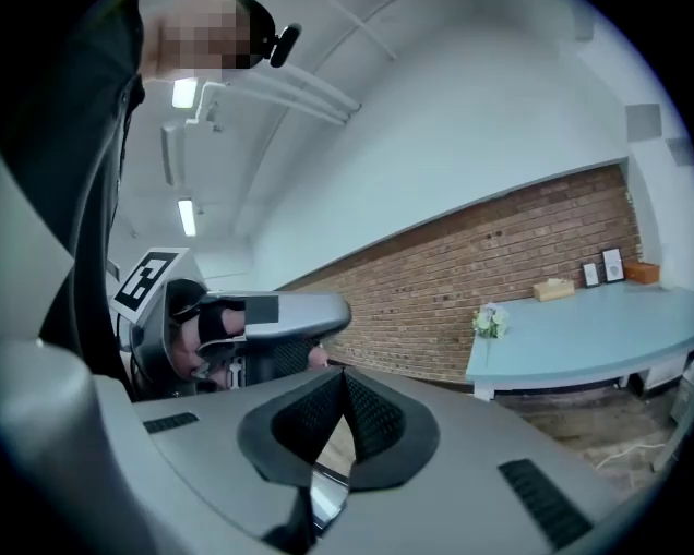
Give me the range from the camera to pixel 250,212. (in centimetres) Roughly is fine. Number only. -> 297
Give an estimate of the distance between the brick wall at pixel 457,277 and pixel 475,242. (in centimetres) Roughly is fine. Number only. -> 27
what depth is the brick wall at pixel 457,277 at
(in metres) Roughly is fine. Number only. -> 1.05
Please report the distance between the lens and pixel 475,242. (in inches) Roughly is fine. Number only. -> 37
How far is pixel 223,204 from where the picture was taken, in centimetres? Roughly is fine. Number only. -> 246
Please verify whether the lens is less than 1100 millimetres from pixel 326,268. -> nope
